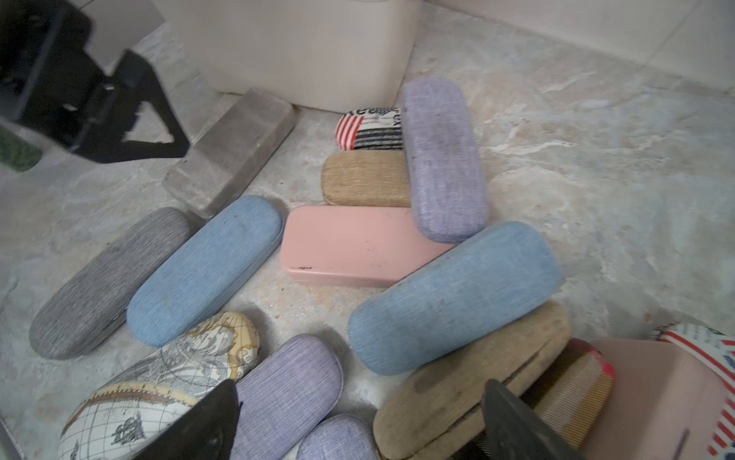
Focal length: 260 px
1. How far apart sideways are the gripper tips and the pink case at <345, 245>, and in what direction, in cm? Roughly is fine.
left: 1 cm
2. Tool tip moves 29 cm along its heading. Still short of the pink case at <345, 245> afterwards? (yes/no)
no
